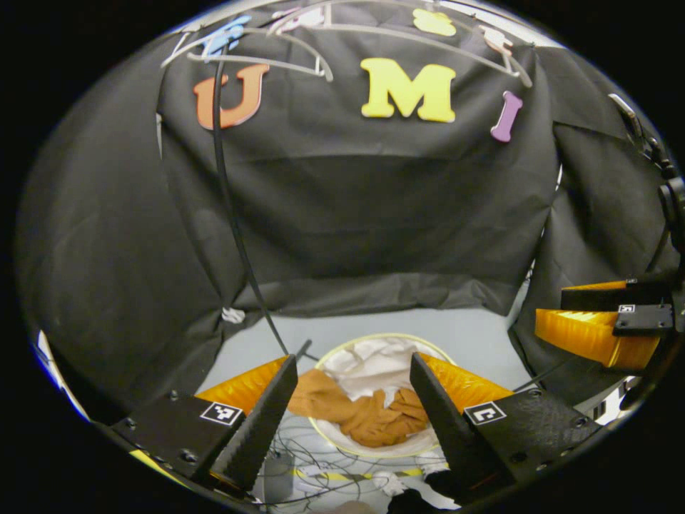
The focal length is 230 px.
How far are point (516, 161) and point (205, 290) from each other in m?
1.508

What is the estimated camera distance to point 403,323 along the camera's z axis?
1.137m

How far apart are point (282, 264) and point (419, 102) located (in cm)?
93.4

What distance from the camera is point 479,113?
1.730 feet

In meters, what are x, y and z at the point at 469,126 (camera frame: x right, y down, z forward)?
(0.415, -0.512, 0.569)

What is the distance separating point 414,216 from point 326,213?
1.090ft

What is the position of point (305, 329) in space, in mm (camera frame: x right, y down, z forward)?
(-215, 454, 1218)

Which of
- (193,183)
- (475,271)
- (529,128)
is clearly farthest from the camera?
(475,271)

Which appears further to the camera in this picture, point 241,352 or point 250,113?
point 241,352

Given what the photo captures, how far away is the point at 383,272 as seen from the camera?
1046mm

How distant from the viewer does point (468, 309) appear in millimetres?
1119

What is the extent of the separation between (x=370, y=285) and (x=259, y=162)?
0.788 m

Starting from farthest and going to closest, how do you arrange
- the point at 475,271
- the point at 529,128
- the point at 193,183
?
the point at 475,271 → the point at 193,183 → the point at 529,128

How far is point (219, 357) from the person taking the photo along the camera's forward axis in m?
1.081

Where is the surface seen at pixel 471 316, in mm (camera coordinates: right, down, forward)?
(696, 370, 1079)

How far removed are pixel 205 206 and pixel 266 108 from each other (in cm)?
50.0

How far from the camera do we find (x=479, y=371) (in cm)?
81.8

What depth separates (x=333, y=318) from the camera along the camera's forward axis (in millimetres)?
1250

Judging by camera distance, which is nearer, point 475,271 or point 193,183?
point 193,183

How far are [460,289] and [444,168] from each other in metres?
0.707

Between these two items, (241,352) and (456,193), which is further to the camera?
(241,352)

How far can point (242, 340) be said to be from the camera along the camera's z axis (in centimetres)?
118.9

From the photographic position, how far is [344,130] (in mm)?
635
